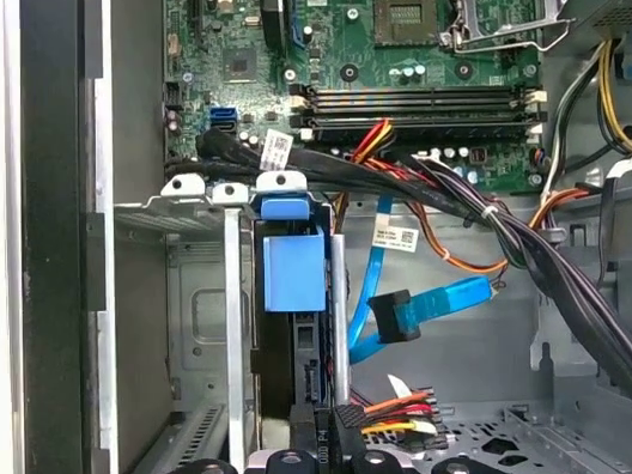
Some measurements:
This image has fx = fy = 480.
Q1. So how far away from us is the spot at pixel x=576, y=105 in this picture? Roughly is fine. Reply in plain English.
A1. 324 millimetres or so.

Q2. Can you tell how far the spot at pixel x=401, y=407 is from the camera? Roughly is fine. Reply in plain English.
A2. Around 175 millimetres.

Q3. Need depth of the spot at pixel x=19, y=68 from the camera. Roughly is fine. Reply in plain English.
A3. Roughly 146 millimetres.

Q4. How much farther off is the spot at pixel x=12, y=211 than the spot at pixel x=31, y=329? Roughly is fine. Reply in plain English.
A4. It's 174 millimetres deeper.

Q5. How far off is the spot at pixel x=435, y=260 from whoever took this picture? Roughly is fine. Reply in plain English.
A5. Depth: 324 millimetres.

